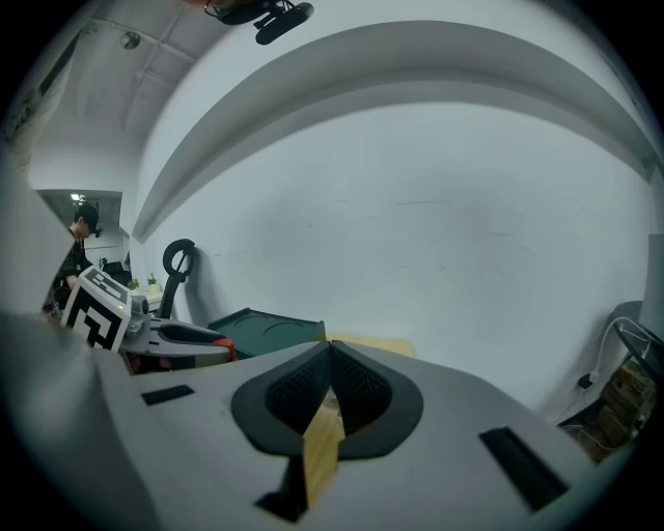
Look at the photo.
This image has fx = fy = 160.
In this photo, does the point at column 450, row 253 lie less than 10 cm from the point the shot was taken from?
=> no
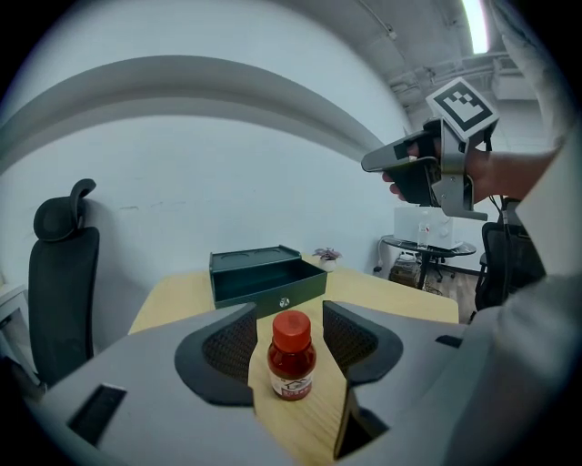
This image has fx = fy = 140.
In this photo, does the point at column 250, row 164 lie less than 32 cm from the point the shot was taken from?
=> no
